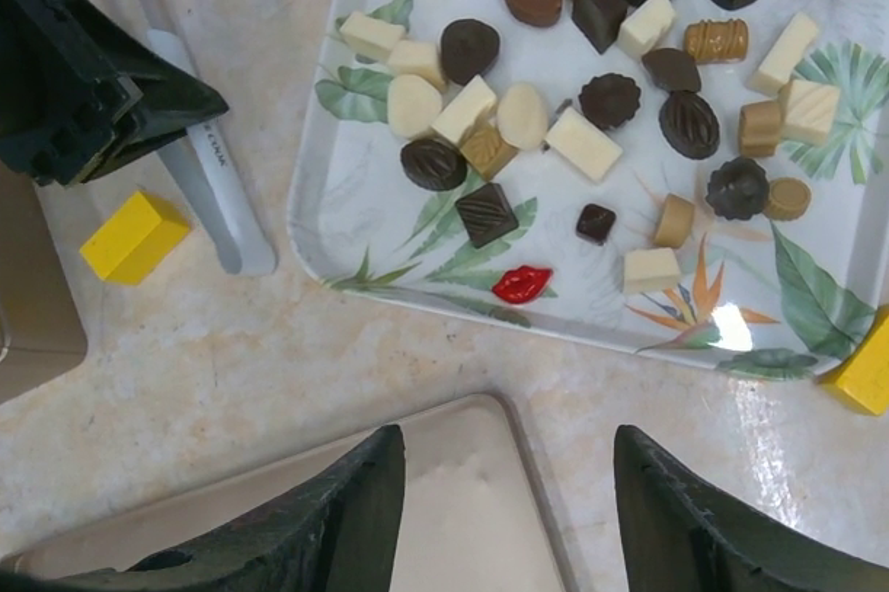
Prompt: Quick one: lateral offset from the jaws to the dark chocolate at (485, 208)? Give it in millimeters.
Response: left by 17mm

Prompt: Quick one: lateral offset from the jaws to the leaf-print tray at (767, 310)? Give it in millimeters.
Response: right by 127mm

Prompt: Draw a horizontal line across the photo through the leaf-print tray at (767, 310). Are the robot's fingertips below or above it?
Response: below

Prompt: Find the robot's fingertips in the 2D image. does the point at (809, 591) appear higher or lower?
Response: lower

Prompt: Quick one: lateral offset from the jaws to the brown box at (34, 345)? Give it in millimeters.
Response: left by 266mm

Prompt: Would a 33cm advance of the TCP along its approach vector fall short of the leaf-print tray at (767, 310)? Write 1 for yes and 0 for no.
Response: 0

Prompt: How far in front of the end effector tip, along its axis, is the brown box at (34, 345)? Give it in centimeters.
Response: roughly 14.3cm

